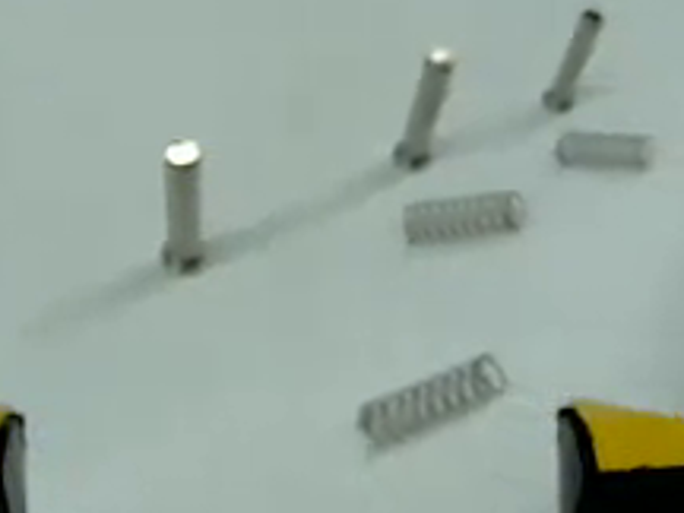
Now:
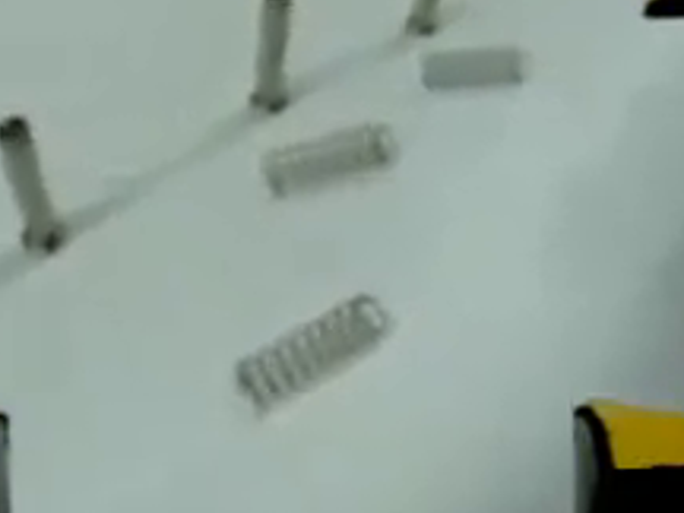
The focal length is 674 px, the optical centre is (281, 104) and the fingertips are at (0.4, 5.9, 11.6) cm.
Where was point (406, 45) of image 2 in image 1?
[544, 119]
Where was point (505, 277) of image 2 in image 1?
[614, 351]
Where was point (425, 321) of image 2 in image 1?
[539, 385]
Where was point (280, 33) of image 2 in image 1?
[435, 99]
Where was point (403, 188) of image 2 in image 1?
[530, 256]
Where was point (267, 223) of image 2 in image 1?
[399, 274]
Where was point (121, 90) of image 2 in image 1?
[269, 125]
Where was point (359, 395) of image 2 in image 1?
[472, 448]
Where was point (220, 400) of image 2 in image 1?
[340, 439]
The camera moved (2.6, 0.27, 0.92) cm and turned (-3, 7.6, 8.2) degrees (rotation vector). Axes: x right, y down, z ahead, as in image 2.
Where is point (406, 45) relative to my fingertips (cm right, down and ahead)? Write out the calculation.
Same point in image 1: (544, 119)
Lens distortion: too large to triangulate
Estimated depth ~ 34.0 cm
Right of the camera = (x - centre x) * depth / focal length = (406 - 281) * 34.0 / 674 = 6.3 cm
Down from the camera = (y - centre y) * depth / focal length = (45 - 104) * 34.0 / 674 = -3.0 cm
From the fingertips = (right, down, depth) - fingertips = (6.3, -3.0, 34.0) - (0.4, 5.9, 11.6) = (5.9, -8.9, 22.4) cm
Between the fingers? no
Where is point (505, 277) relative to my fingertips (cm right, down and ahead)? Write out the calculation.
Same point in image 1: (614, 351)
Lens distortion: too large to triangulate
Estimated depth ~ 23.9 cm
Right of the camera ~ 8.5 cm
Down from the camera ~ 6.5 cm
From the fingertips = (right, down, depth) - fingertips = (8.5, 6.5, 23.9) - (0.4, 5.9, 11.6) = (8.1, 0.6, 12.3) cm
Between the fingers? no
